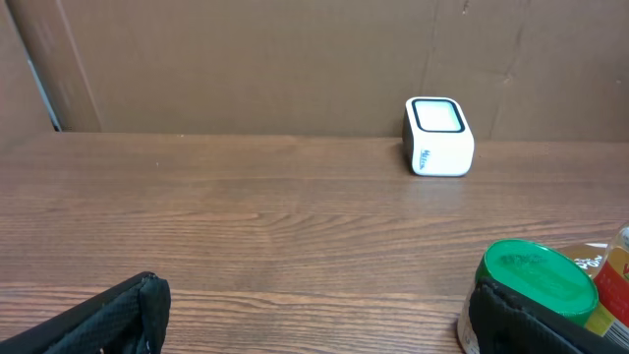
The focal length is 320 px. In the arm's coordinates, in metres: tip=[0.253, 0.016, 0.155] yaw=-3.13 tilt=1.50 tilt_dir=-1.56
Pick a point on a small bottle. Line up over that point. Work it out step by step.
Small bottle: pixel (607, 323)
Going straight down, the gripper lands: below the picture
Gap right in the picture ≈ 0.193 m
Gap up in the picture ≈ 0.068 m
Picture right, in the arm's axes = (cos(yaw), sin(yaw)) = (cos(-3.13), sin(-3.13)) = (-1.000, -0.012)
Picture up, in the arm's axes = (-sin(yaw), cos(yaw)) = (0.012, -1.000)
Move = gap right × picture right + gap up × picture up = 0.193 × (-1.000, -0.012) + 0.068 × (0.012, -1.000) = (-0.192, -0.070) m
Goal = tip + move = (0.253, 0.016) + (-0.192, -0.070) = (0.061, -0.054) m
Distance to move = √((-0.192)² + (-0.070)²) = 0.204 m
Already lined up (within 0.02 m)? 0.204 ≥ 0.02, so no
